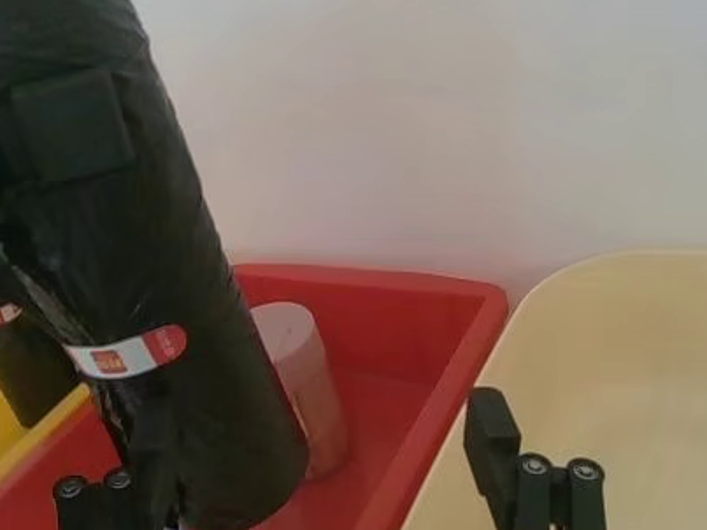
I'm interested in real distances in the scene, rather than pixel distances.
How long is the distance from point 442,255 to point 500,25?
131 millimetres

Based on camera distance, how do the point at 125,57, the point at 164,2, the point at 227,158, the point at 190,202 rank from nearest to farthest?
the point at 125,57, the point at 190,202, the point at 164,2, the point at 227,158

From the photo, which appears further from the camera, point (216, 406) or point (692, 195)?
point (692, 195)

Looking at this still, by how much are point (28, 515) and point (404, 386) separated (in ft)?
0.67

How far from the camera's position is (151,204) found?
14.7 centimetres

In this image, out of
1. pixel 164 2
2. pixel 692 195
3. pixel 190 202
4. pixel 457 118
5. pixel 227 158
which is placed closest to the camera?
pixel 190 202

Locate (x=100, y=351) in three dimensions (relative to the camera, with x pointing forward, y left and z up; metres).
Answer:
(0.159, 0.060, -0.021)

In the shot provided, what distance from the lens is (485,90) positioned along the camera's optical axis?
1.079 ft

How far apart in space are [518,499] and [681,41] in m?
0.22

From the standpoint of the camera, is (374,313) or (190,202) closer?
(190,202)

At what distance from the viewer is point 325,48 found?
0.35 m

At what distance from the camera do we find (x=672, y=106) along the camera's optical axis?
29.9 cm

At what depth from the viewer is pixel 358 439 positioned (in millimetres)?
370

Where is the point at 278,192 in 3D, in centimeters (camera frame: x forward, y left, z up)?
(41.7, 4.6, 4.4)

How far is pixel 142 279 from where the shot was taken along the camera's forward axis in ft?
0.50

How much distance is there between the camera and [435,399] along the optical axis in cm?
28.7

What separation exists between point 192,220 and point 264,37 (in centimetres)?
22.9

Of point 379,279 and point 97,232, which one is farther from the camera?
point 379,279

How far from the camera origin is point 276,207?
425mm

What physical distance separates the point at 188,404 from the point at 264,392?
25mm

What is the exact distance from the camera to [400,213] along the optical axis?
1.272 ft

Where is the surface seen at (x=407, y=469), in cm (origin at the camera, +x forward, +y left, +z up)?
(25.9, -2.0, -7.6)
